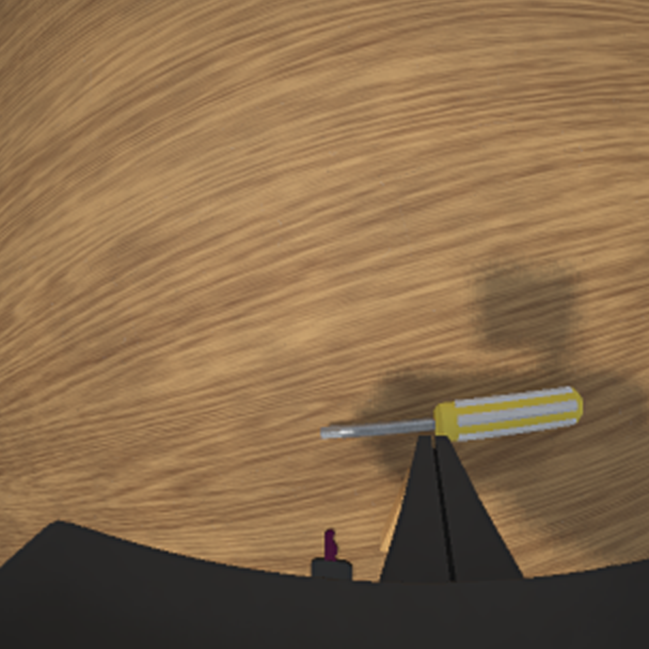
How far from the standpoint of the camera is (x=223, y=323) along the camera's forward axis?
0.652 feet

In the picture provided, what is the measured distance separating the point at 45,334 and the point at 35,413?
0.06 meters

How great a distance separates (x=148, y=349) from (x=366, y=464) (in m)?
0.13

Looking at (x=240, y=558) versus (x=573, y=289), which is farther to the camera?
(x=240, y=558)

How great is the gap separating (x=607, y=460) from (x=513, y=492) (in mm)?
60

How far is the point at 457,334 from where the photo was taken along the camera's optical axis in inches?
7.11

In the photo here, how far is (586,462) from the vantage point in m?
0.18

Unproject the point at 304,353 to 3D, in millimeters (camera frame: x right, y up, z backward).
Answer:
(-10, -14, -194)

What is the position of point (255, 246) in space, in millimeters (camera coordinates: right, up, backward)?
(-34, 37, -190)

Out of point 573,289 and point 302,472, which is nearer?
point 573,289

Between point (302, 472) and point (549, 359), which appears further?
point (302, 472)

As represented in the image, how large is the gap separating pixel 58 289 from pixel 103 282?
4.0 centimetres

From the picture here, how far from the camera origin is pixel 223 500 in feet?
0.71

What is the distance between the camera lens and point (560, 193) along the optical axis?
162mm

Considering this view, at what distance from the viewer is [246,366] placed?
200 millimetres

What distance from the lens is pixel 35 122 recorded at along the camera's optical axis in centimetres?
20.3

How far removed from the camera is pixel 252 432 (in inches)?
8.09
